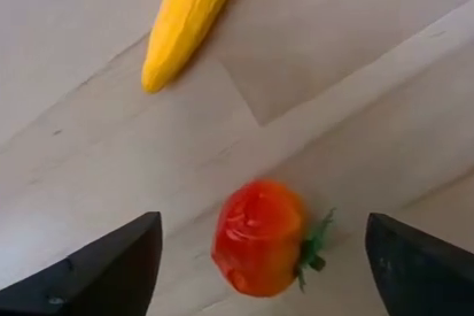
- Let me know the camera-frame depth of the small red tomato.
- 9.7 cm
